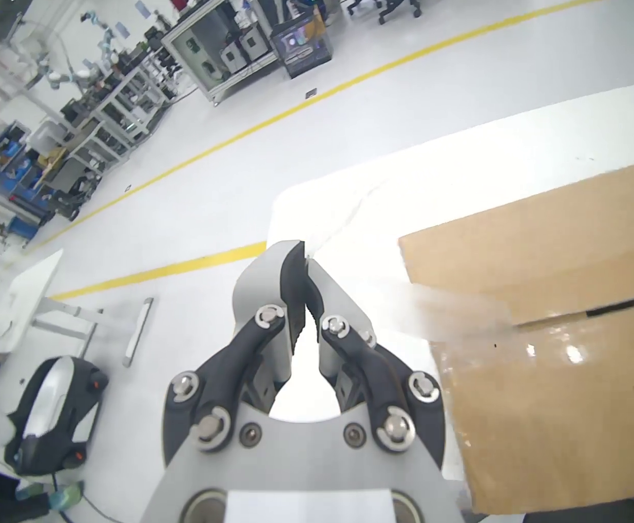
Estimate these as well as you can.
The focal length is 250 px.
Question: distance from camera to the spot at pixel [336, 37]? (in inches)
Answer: Close to 100.9 in.

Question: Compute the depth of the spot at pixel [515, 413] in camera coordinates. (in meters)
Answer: Depth: 0.173 m.

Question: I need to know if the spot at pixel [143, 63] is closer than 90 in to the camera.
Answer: no

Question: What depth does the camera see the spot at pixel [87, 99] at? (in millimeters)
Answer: It's roughly 3412 mm from the lens.

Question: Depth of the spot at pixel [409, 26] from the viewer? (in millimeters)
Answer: That's 2041 mm.

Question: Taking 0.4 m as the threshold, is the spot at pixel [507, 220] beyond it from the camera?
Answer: no

